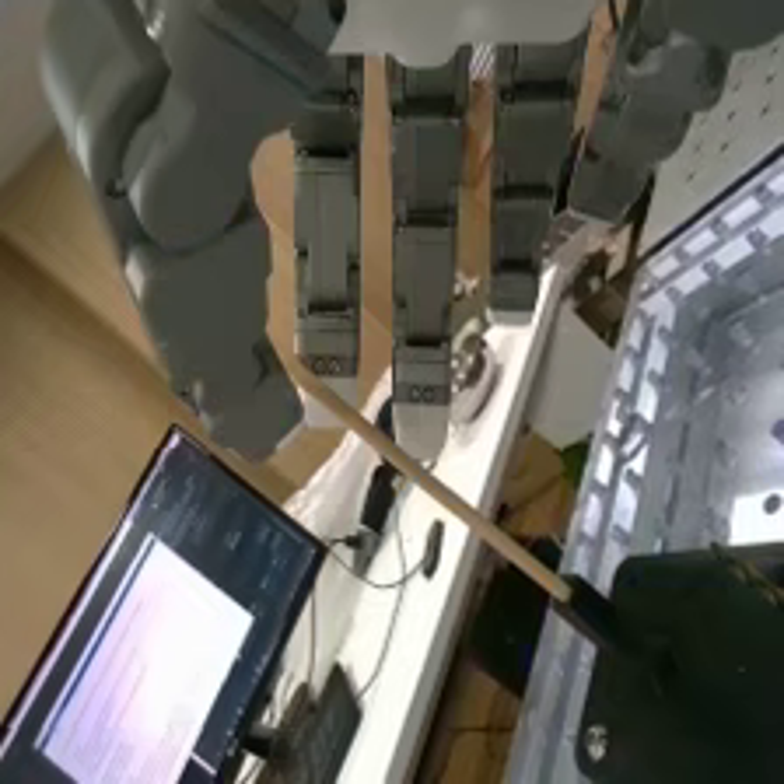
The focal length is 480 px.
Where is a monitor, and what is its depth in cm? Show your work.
Location: (176, 638)
Edge pixels: (78, 599), (260, 702)
Span in pixels = √((260 − 78)² + (702 − 599)²) = 209 px
Physical span ≈ 32.2 cm
Depth = focal length × physical span ÷ span in pixels = 480 × 32.2 ÷ 209 = 74.0 cm
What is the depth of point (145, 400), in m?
2.43
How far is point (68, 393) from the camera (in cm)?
234.7
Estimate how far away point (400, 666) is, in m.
0.56
